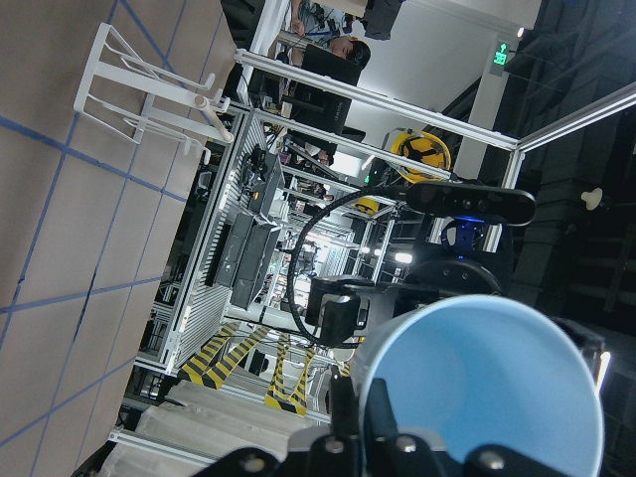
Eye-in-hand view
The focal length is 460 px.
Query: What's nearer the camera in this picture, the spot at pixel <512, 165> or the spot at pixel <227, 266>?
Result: the spot at pixel <512, 165>
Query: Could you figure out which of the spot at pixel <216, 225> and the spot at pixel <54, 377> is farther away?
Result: the spot at pixel <216, 225>
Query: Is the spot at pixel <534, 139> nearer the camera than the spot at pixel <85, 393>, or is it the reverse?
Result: the spot at pixel <85, 393>
